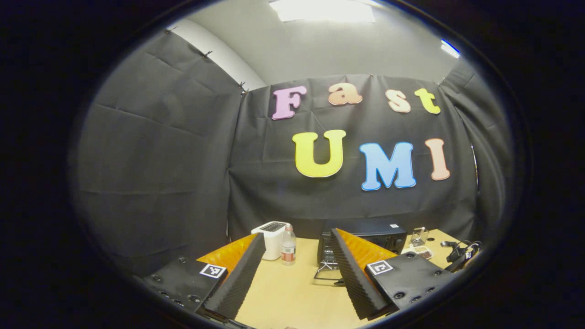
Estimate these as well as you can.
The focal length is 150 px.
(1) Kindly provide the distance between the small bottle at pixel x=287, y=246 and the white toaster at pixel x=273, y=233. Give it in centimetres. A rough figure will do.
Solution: 10cm
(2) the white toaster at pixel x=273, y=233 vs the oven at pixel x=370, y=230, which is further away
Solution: the white toaster
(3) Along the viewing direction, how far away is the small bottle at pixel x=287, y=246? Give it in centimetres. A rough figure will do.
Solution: 52cm
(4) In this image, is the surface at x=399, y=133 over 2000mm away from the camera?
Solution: no
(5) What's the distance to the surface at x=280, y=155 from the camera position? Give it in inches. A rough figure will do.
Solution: 39in
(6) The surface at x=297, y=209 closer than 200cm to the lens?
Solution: yes
